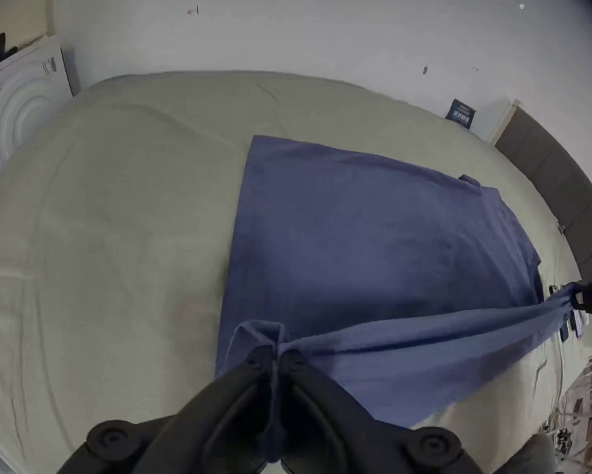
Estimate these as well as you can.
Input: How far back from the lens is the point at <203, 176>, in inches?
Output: 10.9 inches
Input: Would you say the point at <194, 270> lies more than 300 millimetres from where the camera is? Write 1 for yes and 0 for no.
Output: 0
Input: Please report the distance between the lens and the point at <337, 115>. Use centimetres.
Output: 48.8 centimetres
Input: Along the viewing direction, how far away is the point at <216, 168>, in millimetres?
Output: 287 millimetres
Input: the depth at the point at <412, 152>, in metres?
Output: 0.452 metres
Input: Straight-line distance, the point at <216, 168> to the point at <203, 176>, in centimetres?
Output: 2.2 centimetres
